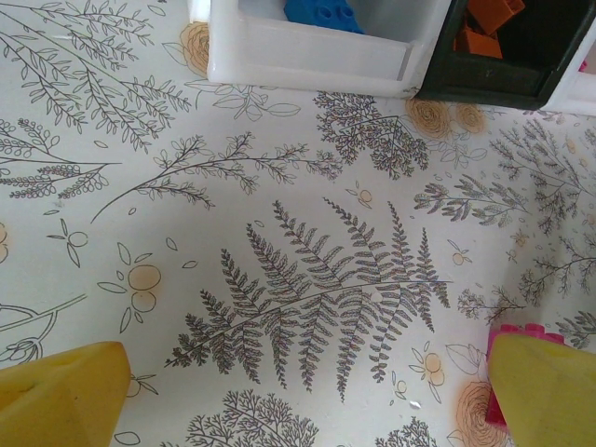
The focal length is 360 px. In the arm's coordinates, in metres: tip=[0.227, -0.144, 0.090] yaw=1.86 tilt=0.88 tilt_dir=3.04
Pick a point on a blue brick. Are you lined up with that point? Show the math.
Blue brick: pixel (333, 14)
Where the gripper would land if lowered straight down: (235, 355)
Gap right in the picture: about 0.040 m
Gap up in the picture: about 0.186 m
Picture right, in the arm's axes = (cos(yaw), sin(yaw)) = (cos(1.86), sin(1.86)) = (-0.285, 0.958)
Picture up, in the arm's axes = (-sin(yaw), cos(yaw)) = (-0.958, -0.285)
Move = gap right * picture right + gap up * picture up = 0.040 * (-0.285, 0.958) + 0.186 * (-0.958, -0.285) = (-0.190, -0.015) m
Goal = tip + move = (0.227, -0.144) + (-0.190, -0.015) = (0.037, -0.159) m
Length of the move = sqrt((-0.190)^2 + (-0.015)^2) = 0.191 m
Lined up (within 0.02 m)? 0.191 >= 0.02, so no
